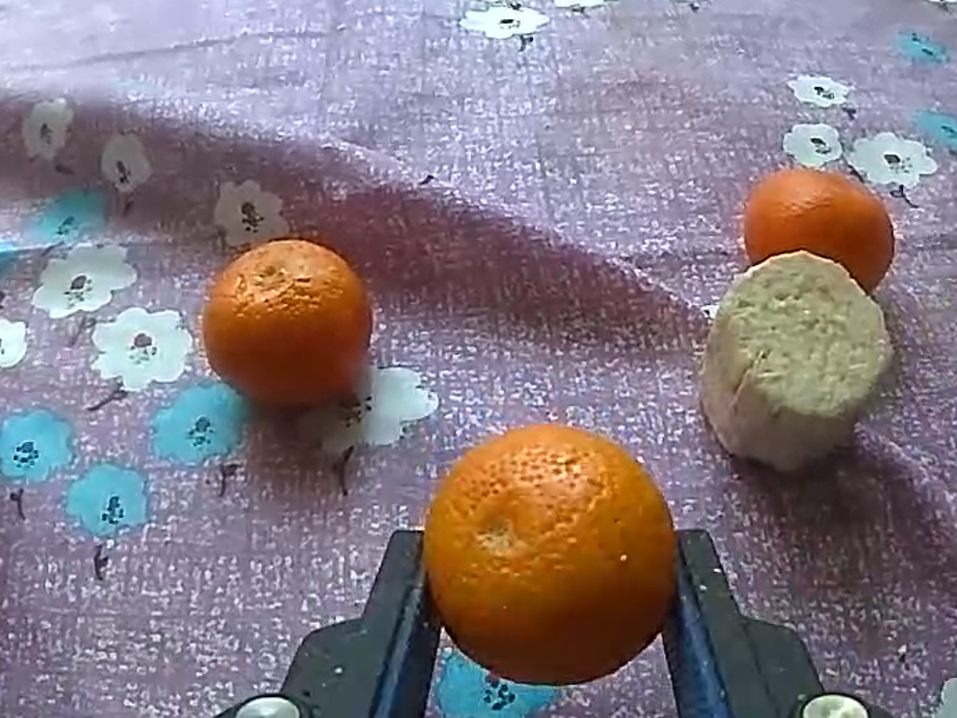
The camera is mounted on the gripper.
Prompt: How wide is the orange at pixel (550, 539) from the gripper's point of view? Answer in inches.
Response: roughly 1.3 in

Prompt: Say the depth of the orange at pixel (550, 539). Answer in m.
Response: About 0.103 m.

